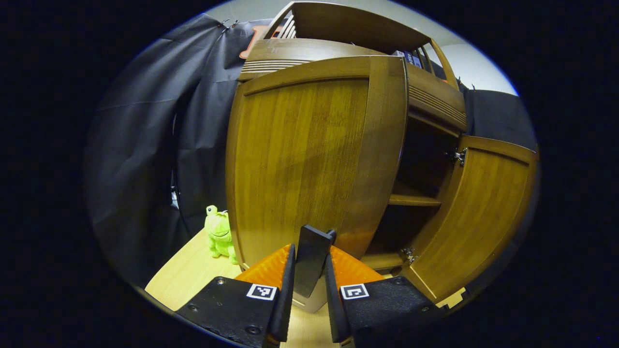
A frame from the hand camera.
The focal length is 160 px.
Determine whether the spot at pixel x=199, y=245 is located at a distance greater than 0.3 metres from the camera.
yep
Determine whether the spot at pixel x=249, y=218 is located at a distance greater than 0.3 metres from the camera.
nope
Determine whether the spot at pixel x=214, y=81 is located at a distance greater than 0.2 metres from the camera.
yep
Determine whether the spot at pixel x=218, y=263 is located at a distance greater than 0.29 metres from the camera.
yep
